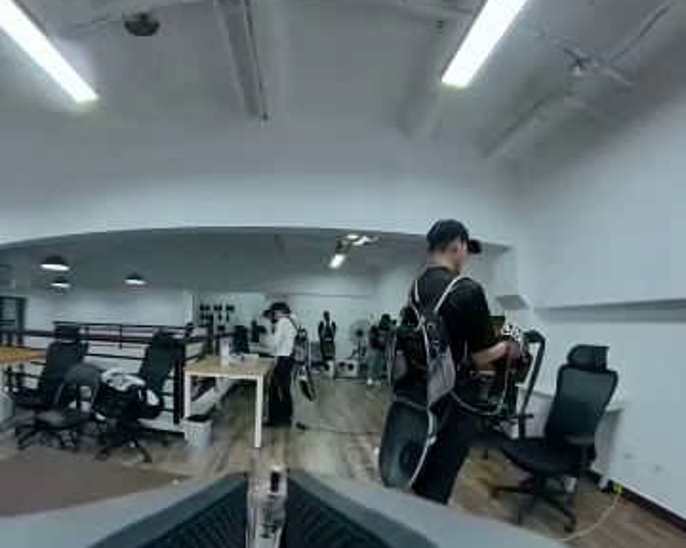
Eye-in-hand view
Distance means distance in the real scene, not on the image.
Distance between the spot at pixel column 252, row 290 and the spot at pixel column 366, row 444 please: 3.38 m
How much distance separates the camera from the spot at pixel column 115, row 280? 4.19 m
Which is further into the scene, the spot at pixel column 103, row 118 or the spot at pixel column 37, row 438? the spot at pixel column 103, row 118
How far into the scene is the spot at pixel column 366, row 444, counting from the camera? 2.70 m
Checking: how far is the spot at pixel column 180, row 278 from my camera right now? 4.65 m
